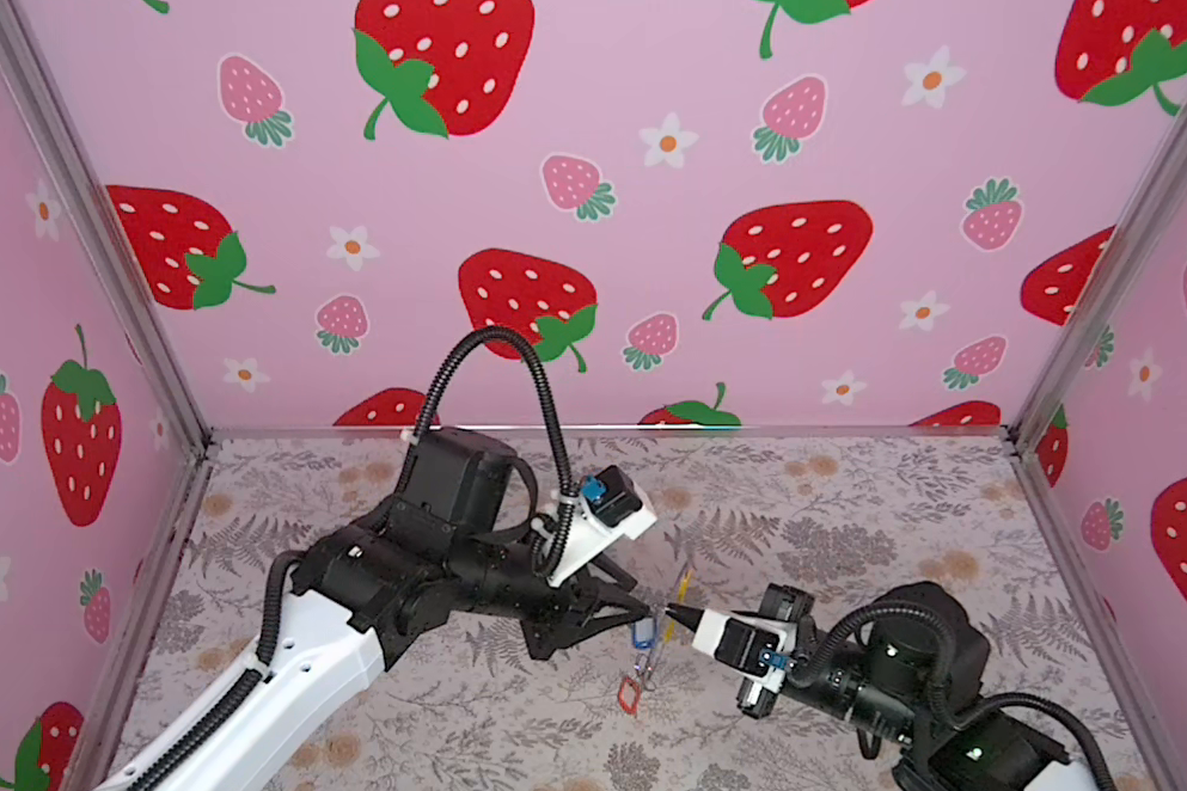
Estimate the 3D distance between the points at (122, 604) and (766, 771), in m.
0.809
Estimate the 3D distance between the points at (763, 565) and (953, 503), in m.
0.289
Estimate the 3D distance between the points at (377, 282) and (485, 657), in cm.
48.4
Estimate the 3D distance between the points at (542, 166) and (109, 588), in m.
0.718
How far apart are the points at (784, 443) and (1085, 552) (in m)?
0.416
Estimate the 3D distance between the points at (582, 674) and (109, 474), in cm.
62.4
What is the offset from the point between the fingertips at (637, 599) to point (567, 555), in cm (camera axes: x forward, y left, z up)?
-11.0, 5.8, 4.1
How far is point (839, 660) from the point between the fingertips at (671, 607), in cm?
14.0
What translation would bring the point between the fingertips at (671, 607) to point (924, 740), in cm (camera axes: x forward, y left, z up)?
-12.3, -15.6, -7.6
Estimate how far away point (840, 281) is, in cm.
109.4
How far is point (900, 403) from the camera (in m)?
1.245
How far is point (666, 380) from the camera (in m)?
1.205
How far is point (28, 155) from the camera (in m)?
0.915
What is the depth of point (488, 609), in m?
0.631
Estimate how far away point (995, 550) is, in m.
1.114
